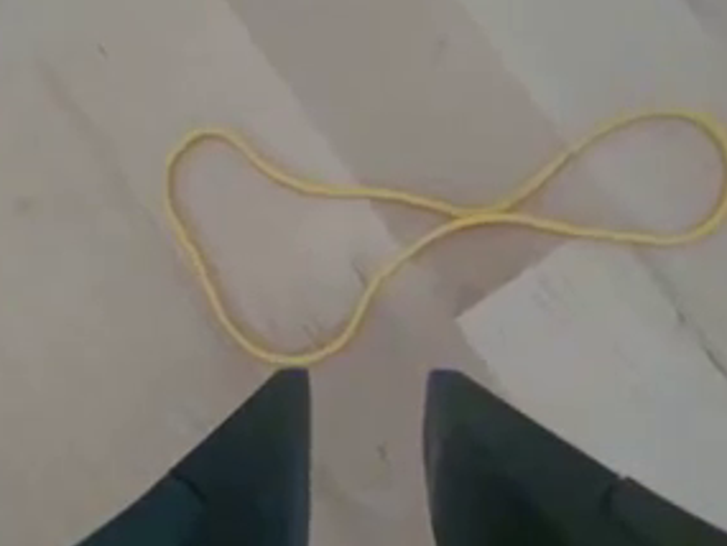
> please estimate depth for the point at (195, 62)
(in millimetres) Number only.
206
> please estimate depth for the point at (595, 496)
(in millimetres) Number only.
74
> please estimate depth for the point at (98, 378)
(in millimetres) Number only.
198
